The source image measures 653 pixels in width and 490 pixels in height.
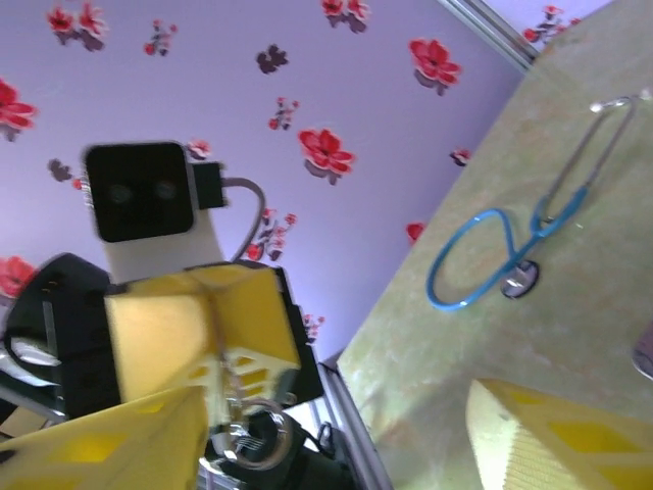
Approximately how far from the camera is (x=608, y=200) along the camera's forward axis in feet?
1.224

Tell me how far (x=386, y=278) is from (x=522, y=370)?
17.73 inches

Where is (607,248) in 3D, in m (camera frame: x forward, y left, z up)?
(0.343, -0.243, -0.003)

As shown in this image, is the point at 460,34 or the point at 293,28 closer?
the point at 293,28

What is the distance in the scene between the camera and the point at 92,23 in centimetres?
66.8

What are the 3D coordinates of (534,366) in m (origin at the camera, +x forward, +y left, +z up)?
(0.340, -0.177, -0.105)

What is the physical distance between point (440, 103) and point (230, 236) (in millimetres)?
482

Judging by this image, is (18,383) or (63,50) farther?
(63,50)

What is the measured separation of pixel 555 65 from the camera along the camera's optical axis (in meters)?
0.629

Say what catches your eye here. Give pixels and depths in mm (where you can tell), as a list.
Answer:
- slim key [233,384]: 111 mm
- silvery key ring [259,433]

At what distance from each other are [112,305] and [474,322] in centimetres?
40.7

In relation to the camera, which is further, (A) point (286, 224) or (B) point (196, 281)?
(A) point (286, 224)

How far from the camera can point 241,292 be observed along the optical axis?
110mm

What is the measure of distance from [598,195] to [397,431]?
12.95 inches

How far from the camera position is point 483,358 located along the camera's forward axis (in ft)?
1.314

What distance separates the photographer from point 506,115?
684mm

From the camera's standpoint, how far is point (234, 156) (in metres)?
0.728

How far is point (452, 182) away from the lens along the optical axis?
79.7cm
